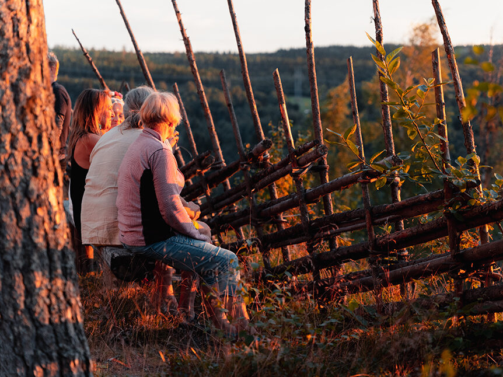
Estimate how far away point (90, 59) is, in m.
8.550
